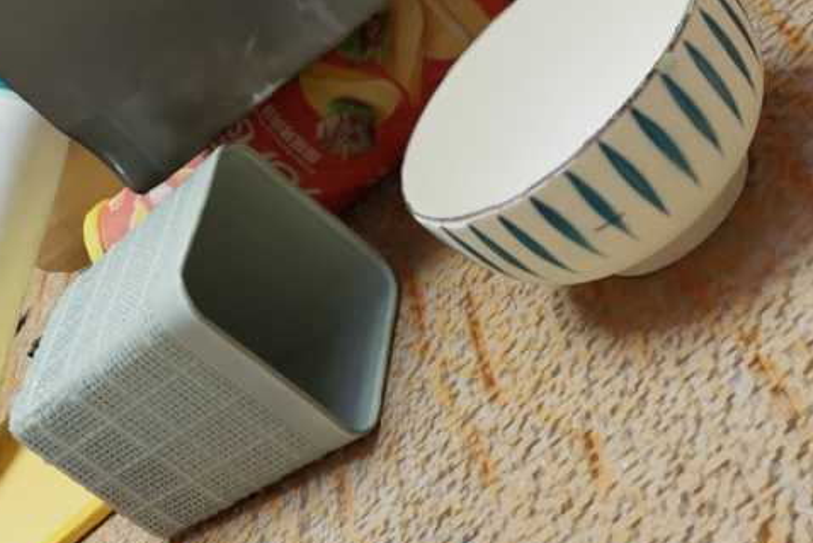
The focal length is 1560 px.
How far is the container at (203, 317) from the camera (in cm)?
56.6
